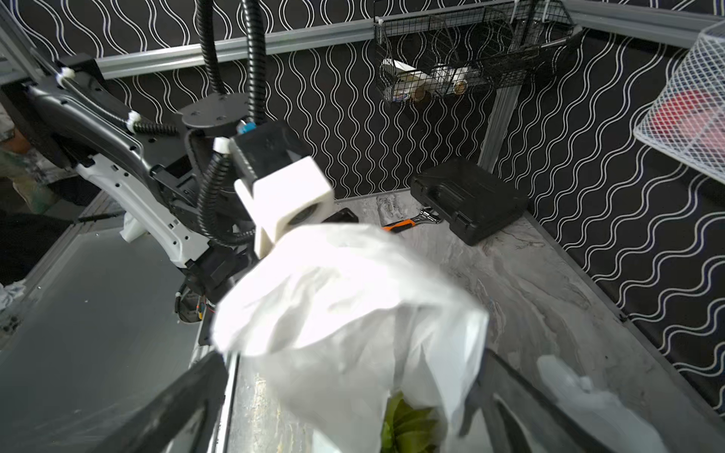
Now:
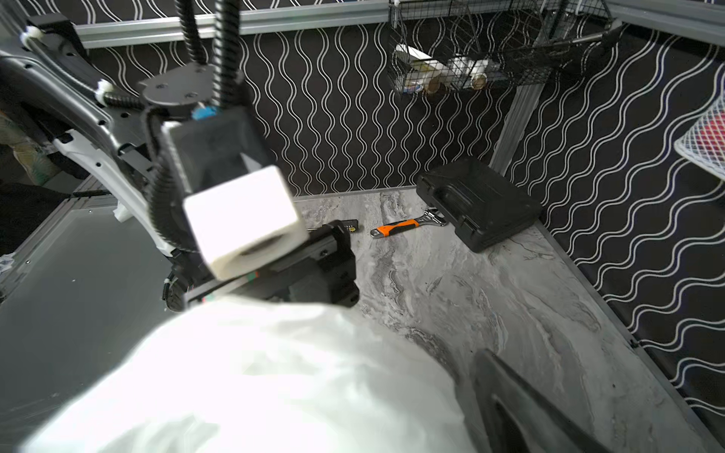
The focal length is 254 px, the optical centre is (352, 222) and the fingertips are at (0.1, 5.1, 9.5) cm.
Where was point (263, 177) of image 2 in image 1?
[303, 164]
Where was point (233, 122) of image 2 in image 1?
[278, 128]
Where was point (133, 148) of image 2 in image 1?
[162, 168]
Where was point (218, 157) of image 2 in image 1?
[272, 153]
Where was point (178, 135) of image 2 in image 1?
[242, 140]
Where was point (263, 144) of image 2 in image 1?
[300, 142]
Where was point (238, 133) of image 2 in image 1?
[282, 136]
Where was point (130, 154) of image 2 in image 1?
[160, 174]
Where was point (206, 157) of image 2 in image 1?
[264, 154]
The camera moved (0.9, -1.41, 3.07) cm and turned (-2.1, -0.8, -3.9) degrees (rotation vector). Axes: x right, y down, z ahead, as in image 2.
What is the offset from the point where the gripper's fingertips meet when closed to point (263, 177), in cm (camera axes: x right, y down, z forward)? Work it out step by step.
Same point in image 1: (303, 164)
Lens distortion: small
With the camera's turn undone = (303, 164) rotated by (2.1, 0.8, 3.9) degrees = (311, 151)
Parallax in x = 311 - 263 = 48 px
Pixels from centre = 311 - 352 = -41 px
Depth = (focal length · move right - pixels from centre · move ahead) / parallax = (254 · 0.9 - (-41) · 3.07) / 48 = (228.6 - (-125.87)) / 48 = 354.47 / 48 = 7.4 cm
Right of the camera = (x - centre x) · depth / focal length = (263 - 352) · 7.4 / 254 = -2.6 cm
Down from the camera = (y - centre y) · depth / focal length = (177 - 222) · 7.4 / 254 = -1.3 cm
Offset = (right, down, depth) - fingertips = (-2.6, -1.3, 7.4) - (0.1, 5.1, 9.5) = (-2.7, -6.4, -2.1) cm
Between the fingers? no
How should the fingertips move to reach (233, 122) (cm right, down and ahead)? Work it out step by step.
Same point in image 1: (278, 128)
Lens distortion: small
With the camera's turn undone = (278, 128) rotated by (2.1, 0.8, 3.9) degrees = (288, 113)
Parallax in x = 288 - 233 = 55 px
Pixels from centre = 288 - 352 = -64 px
Depth = (focal length · move right - pixels from centre · move ahead) / parallax = (254 · 0.9 - (-64) · 3.07) / 55 = (228.6 - (-196.48)) / 55 = 425.08 / 55 = 7.7 cm
Right of the camera ≈ -3.6 cm
Down from the camera ≈ -2.8 cm
Offset = (right, down, depth) - fingertips = (-3.6, -2.8, 7.7) - (0.1, 5.1, 9.5) = (-3.7, -7.9, -1.8) cm
Between the fingers? no
